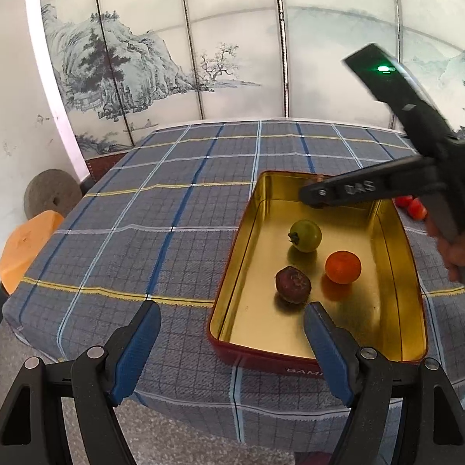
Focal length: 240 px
### Please work out how wide the green fruit at [304, 234] is. Report lengths in centimeters.
3.6 cm

### Who's farther from the camera here, the green fruit at [304, 234] or the orange fruit at [343, 267]?
the green fruit

### What is the depth value of the dark wrinkled fruit at [293, 285]? Report lengths in centimeters.
20.9 cm

